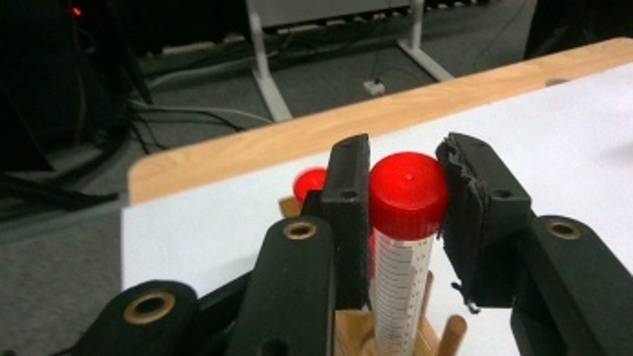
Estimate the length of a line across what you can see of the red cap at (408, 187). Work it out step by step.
Real size ≈ 2.1 cm
Edges: (408, 152), (408, 240)
Size in pixels = 240 − 152 = 88 px
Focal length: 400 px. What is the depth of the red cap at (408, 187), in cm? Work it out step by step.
Distance from the camera = focal length × real size / size in pixels = 400 × 2.1 / 88 = 9.5 cm
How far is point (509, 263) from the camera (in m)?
0.076
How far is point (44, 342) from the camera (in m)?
0.867
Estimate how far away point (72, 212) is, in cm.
116.2
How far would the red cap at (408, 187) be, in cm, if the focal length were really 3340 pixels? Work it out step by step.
Distance from the camera = focal length × real size / size in pixels = 3340 × 2.1 / 88 = 79.7 cm
